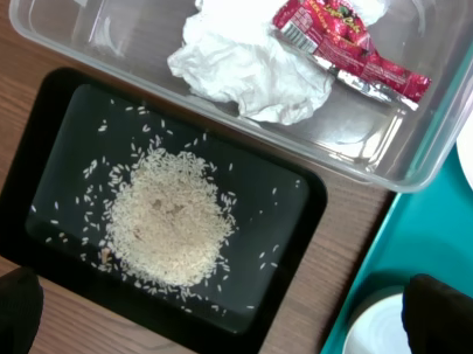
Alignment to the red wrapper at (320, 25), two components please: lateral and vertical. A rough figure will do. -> 80 mm to the right; 31 mm up
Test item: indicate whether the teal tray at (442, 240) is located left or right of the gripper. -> right
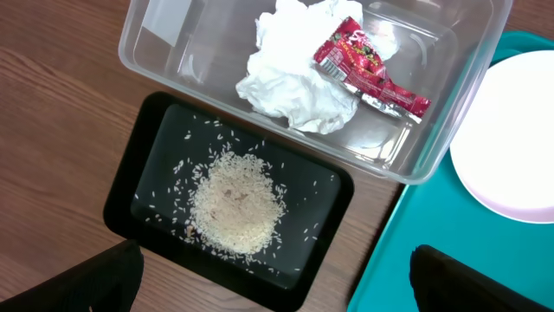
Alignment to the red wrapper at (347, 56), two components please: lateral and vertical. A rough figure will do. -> 77 mm to the right; 35 mm up
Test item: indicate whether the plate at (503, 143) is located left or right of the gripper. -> right
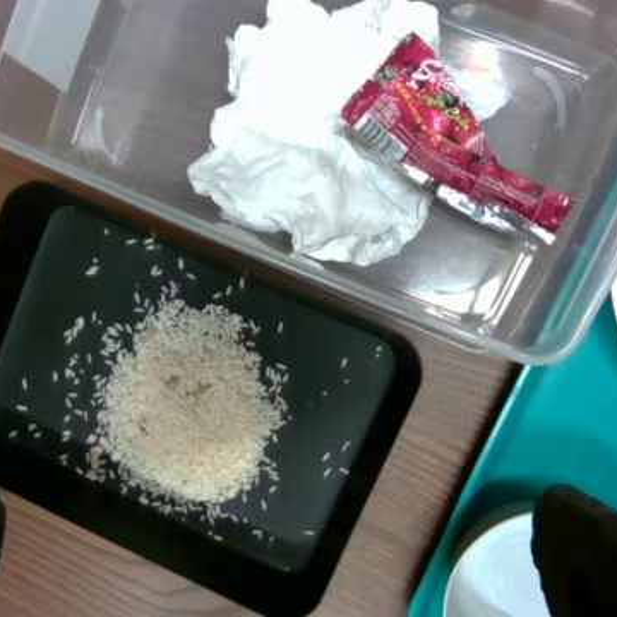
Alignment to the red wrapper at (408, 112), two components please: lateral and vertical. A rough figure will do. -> 77 mm to the right; 35 mm up
